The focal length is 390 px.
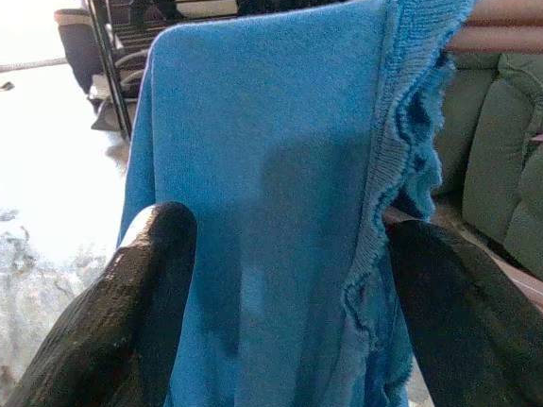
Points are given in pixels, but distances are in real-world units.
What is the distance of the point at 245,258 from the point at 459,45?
7.8 cm

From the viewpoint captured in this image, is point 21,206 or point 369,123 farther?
point 21,206

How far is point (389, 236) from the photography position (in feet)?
0.323

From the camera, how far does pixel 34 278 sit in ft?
3.480

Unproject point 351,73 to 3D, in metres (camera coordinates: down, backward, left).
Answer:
(-0.031, -0.090, -0.019)

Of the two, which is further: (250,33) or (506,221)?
(506,221)

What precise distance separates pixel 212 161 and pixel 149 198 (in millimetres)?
27

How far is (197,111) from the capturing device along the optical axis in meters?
0.109

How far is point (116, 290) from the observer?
0.063 m

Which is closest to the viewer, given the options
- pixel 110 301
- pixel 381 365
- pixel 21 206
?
pixel 110 301

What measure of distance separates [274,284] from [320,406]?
0.145 feet

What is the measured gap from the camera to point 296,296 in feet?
0.369

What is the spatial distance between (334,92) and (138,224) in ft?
0.191

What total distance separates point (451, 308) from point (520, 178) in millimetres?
1049

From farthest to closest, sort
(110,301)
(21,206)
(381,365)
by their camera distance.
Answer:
(21,206) > (381,365) > (110,301)

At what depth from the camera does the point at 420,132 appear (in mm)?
89

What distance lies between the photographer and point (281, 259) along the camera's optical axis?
0.363 ft

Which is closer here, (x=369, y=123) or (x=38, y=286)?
(x=369, y=123)

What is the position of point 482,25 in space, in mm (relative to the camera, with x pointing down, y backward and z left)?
(-39, -82, -46)

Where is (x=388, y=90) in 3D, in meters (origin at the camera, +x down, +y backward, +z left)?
(-0.026, -0.086, -0.026)

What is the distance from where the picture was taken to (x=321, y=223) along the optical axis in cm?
10.4

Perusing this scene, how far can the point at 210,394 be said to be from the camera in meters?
0.135

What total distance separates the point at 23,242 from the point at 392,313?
1.363m
